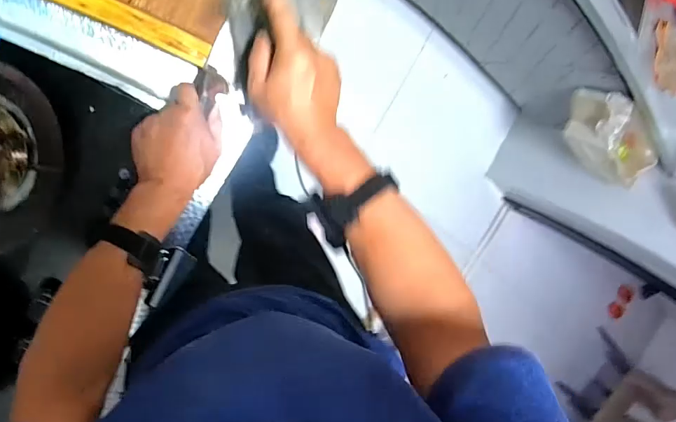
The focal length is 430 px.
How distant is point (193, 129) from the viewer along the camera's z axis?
0.431 metres

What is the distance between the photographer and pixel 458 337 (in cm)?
38.7

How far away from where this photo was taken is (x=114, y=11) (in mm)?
398

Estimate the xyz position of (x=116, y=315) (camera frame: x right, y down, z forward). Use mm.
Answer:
(-193, 93, 336)

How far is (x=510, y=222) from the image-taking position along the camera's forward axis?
1.870 meters

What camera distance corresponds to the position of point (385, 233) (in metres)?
0.403

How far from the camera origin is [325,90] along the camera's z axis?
422mm

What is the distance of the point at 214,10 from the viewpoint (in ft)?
1.454

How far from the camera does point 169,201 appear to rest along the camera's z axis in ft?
1.356

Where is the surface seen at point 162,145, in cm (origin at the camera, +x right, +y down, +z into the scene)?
(-18.2, -7.2, 42.4)

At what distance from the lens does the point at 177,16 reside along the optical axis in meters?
0.429

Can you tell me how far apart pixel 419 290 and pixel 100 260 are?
0.971ft

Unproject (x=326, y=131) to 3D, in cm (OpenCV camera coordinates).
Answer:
(-0.9, -7.8, 42.2)
